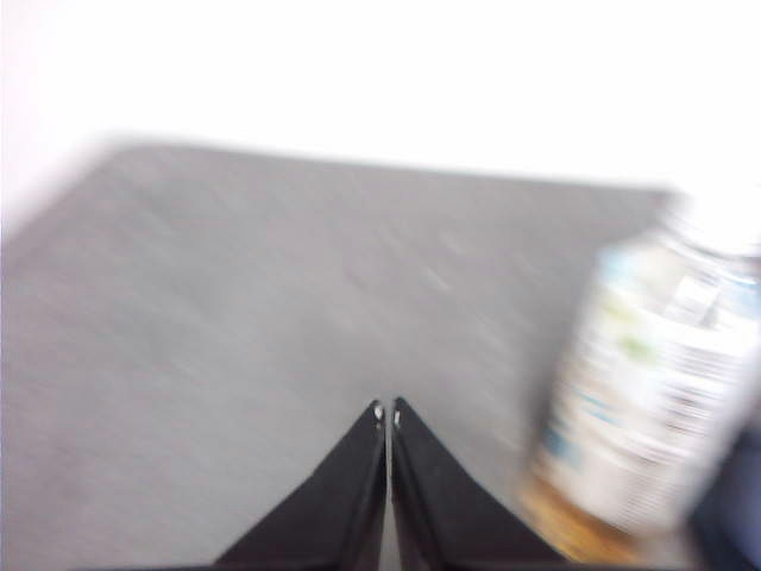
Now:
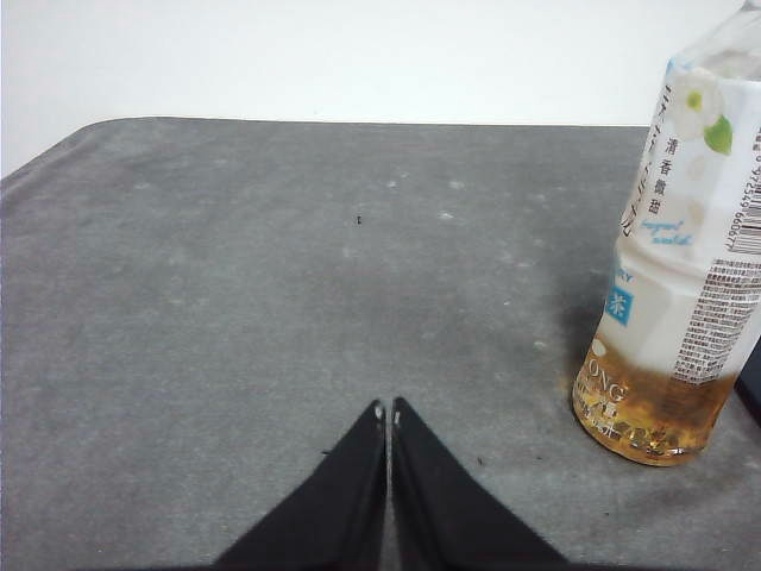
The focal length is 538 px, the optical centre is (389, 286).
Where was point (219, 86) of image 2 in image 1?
[243, 117]
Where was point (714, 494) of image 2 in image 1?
out of view
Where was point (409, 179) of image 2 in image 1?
[411, 236]
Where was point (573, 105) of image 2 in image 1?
[581, 163]
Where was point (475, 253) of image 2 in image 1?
[459, 331]
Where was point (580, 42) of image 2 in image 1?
[593, 107]
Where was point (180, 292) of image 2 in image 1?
[187, 352]
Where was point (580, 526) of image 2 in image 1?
out of view
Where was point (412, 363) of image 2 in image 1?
hidden
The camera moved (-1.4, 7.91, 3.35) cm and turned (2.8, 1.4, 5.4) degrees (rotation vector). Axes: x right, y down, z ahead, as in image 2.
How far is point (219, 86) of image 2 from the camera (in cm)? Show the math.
In image 1: (243, 117)
Lens distortion: small
Corrected for the turn = (243, 117) rotated by (-2.8, -1.4, -5.4) degrees = (217, 159)
Parallax in y = 159 - 86 = 73 px
Pixels from centre = 159 - 286 = -127 px
Depth = (focal length * move down - pixels from centre * move ahead) / parallax = (538 * 7.91 - (-127) * 3.35) / 73 = (4255.58 - (-425.45)) / 73 = 4681.03 / 73 = 64.1 cm
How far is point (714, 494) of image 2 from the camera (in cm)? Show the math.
In image 1: out of view, so can't triangulate
Estimated depth ≈ 24.1 cm
